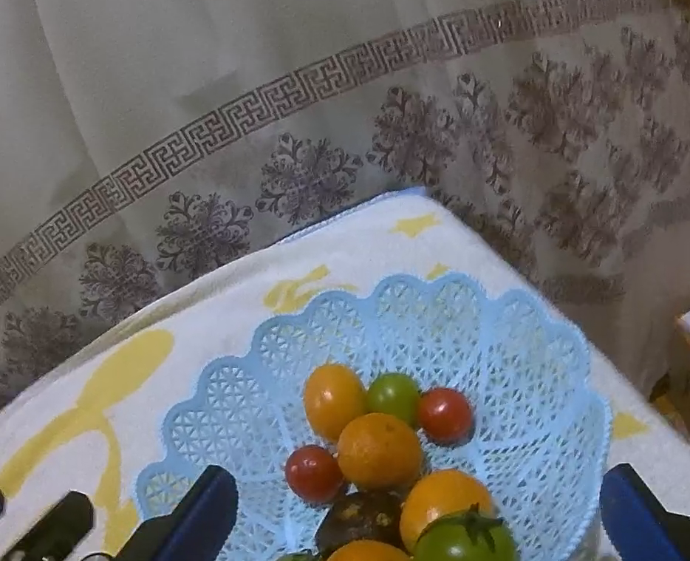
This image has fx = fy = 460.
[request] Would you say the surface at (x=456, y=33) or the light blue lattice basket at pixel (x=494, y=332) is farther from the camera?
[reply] the surface at (x=456, y=33)
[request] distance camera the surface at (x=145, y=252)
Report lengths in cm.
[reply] 58.8 cm
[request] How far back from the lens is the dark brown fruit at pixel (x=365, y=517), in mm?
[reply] 163 mm
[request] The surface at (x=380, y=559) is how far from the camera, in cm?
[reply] 12.8 cm
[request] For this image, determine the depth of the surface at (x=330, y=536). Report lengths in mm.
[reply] 164 mm
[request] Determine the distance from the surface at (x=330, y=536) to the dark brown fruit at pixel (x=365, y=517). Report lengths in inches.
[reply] 0.7 in
